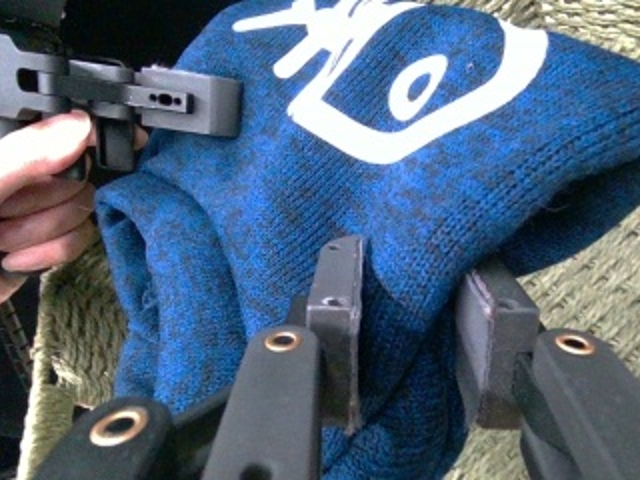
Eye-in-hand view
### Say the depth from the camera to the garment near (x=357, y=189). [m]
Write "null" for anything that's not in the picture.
roughly 0.112 m

